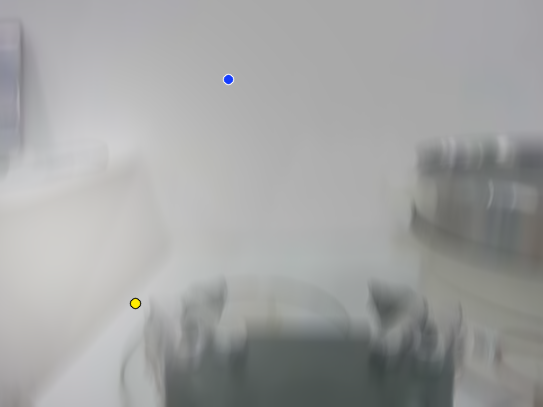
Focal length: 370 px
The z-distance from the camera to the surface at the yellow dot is 23.4 inches.
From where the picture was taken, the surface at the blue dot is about 26.7 inches away.
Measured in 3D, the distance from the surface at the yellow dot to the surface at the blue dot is 16.7 inches.
